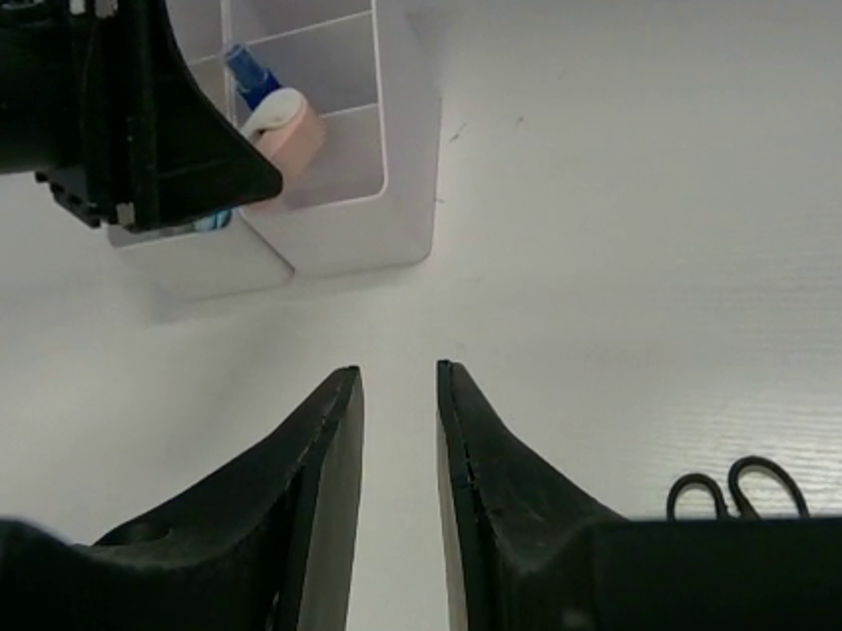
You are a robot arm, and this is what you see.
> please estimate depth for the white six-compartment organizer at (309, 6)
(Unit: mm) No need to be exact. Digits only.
492
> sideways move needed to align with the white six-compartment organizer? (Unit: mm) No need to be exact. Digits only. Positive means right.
-66
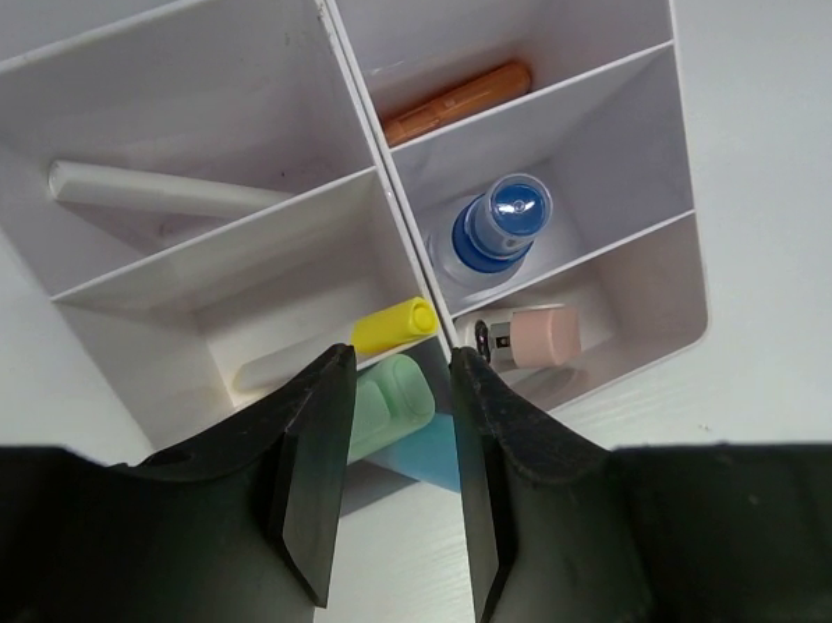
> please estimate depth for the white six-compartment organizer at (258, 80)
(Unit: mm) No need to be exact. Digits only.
168
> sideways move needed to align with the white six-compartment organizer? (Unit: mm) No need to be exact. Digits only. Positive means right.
-45
